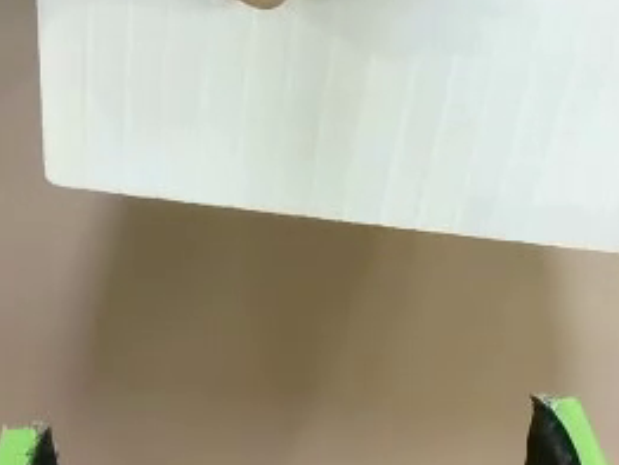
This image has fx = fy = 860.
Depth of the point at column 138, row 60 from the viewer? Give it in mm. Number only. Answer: 287
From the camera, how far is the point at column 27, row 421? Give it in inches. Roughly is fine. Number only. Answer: 17
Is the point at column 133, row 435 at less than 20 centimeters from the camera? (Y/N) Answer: N
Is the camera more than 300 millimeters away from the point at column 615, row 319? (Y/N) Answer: Y
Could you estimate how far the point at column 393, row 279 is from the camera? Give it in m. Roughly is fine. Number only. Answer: 0.52
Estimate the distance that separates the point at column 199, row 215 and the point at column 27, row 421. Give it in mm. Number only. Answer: 173
